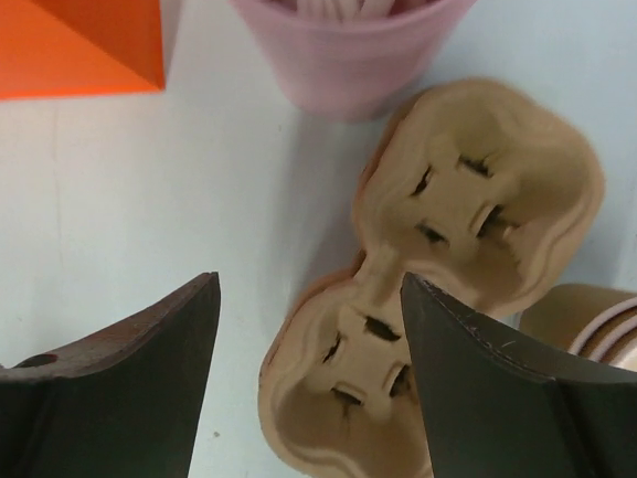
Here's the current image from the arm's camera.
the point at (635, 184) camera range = 275 millimeters
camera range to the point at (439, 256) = 236 millimeters
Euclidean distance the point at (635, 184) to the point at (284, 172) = 226 millimeters
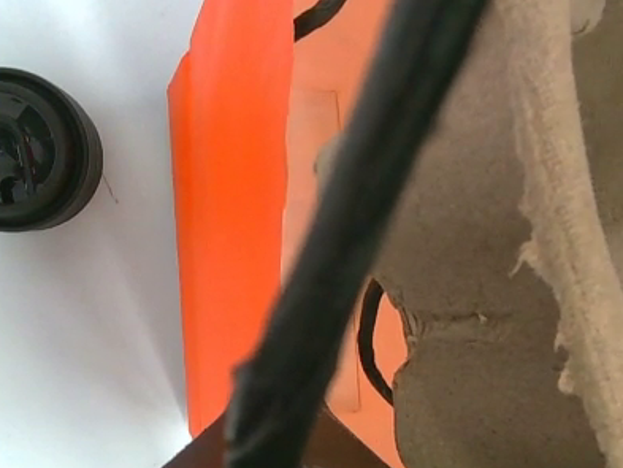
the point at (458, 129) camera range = 89 millimeters
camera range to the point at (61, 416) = 368 millimeters
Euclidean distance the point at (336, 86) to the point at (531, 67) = 309 millimeters
